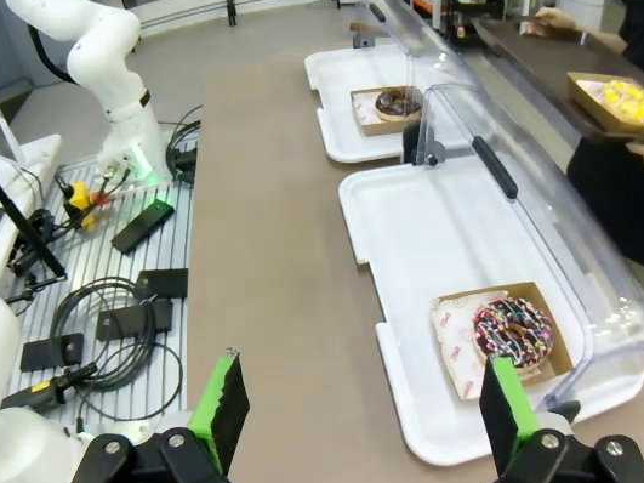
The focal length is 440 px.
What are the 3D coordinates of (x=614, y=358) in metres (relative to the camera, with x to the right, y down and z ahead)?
(0.257, 0.103, 0.319)

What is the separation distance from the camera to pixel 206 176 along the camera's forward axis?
780 mm

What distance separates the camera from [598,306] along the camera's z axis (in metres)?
0.316

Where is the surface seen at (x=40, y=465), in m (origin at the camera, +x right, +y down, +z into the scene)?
(-0.293, 0.227, 0.345)

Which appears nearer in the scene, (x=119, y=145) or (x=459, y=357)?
(x=459, y=357)

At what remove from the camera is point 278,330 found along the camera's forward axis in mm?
546

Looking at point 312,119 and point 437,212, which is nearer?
point 437,212

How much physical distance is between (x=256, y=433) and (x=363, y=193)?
1.283 ft

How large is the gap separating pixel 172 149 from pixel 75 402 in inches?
25.59

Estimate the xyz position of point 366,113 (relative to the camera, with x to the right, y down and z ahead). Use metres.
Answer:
(0.087, -0.252, 0.840)

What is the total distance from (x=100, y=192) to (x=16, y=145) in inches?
10.16

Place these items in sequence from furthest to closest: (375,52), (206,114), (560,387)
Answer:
(375,52)
(206,114)
(560,387)

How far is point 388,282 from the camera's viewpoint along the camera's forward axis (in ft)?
1.877

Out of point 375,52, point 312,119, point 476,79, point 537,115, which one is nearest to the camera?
point 476,79

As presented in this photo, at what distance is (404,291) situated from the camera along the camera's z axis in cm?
55.7

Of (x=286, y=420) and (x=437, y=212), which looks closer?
(x=286, y=420)

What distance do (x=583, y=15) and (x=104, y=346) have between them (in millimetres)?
3546

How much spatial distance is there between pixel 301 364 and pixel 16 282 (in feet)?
2.541

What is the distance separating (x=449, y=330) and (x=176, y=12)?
431.2cm

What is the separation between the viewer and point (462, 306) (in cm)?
50.5

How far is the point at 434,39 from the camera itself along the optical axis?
0.692 m

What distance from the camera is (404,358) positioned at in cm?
49.2

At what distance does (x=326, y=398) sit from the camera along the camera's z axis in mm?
477
